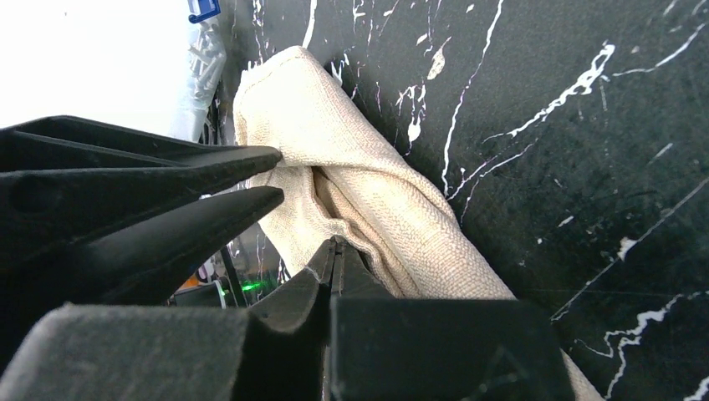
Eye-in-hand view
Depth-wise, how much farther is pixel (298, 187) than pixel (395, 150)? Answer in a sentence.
Pixel (298, 187) is farther from the camera than pixel (395, 150) by 3.6cm.
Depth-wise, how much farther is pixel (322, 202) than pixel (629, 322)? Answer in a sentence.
Pixel (322, 202) is farther from the camera than pixel (629, 322) by 7.8cm.
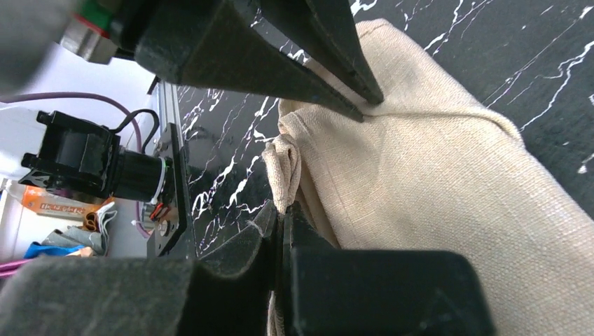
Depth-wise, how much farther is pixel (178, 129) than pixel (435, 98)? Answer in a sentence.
Pixel (178, 129) is farther from the camera than pixel (435, 98) by 30.8cm.
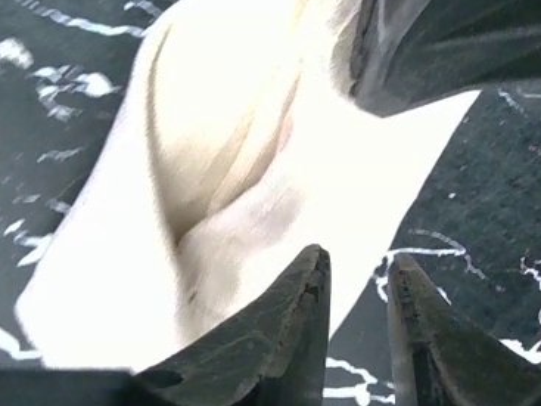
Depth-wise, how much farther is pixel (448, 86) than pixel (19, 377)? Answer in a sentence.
Pixel (448, 86) is farther from the camera than pixel (19, 377) by 11.7cm.
